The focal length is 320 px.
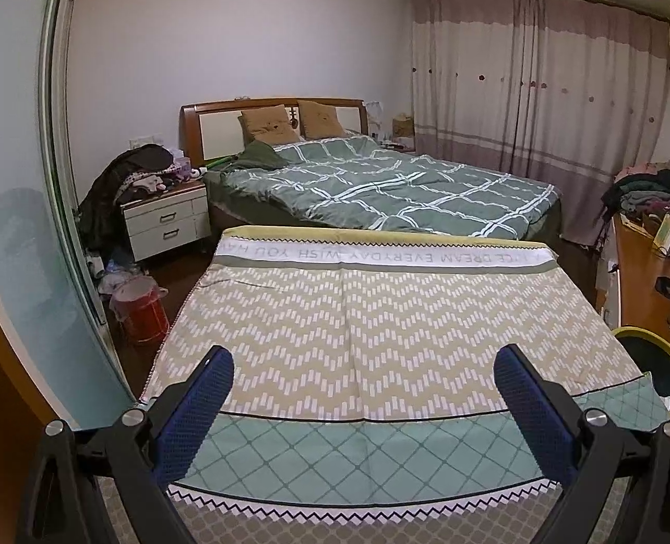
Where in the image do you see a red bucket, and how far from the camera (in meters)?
(143, 316), 1.270 meters

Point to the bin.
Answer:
[641, 334]

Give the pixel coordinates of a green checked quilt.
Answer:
(389, 190)

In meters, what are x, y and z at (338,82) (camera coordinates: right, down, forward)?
(0.004, -1.860, 2.768)

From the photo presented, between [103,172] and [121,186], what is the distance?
0.721ft

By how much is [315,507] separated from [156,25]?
2.651 meters

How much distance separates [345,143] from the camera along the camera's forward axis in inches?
99.94

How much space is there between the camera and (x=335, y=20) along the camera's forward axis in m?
2.423

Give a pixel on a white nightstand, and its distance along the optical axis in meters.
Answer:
[167,223], 1.827 meters

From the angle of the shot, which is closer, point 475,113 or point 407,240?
point 407,240

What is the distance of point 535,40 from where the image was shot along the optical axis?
79.37 inches

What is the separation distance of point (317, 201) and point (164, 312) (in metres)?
0.909

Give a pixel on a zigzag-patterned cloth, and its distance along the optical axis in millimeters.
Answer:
(389, 314), 410 millimeters

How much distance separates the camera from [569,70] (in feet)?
6.307

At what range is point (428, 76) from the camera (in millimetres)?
3018

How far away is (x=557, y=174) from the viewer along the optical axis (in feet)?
7.844

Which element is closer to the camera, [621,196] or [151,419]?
[151,419]

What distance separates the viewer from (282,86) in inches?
95.11

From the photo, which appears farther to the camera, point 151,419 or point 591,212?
point 591,212

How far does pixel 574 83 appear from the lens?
194.3 centimetres

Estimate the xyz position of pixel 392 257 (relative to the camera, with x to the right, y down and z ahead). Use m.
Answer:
(0.097, -0.025, 0.541)

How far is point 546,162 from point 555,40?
1.292 meters
